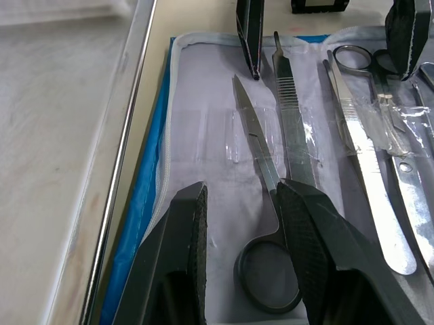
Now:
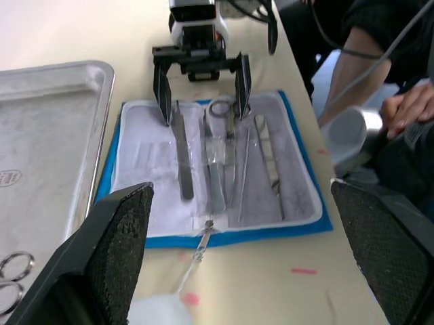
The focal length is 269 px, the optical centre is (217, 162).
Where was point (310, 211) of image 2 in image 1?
out of view
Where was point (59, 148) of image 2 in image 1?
[59, 105]
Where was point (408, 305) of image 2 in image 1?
on the gripper
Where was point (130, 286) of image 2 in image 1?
on the gripper
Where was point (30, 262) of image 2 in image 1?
out of view
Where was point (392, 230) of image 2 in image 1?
on the gripper
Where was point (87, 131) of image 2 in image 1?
[109, 78]
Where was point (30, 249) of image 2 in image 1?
out of view
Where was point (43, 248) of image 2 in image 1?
out of view
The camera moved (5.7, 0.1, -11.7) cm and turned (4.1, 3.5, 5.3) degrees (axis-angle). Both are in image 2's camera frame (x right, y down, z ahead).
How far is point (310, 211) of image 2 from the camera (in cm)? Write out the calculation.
In image 1: out of view, so can't triangulate
Depth by eye ≈ 20.2 cm
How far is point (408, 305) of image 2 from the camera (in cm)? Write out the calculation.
In image 1: it moves with the camera, so can't triangulate
Depth by eye ≈ 6.2 cm
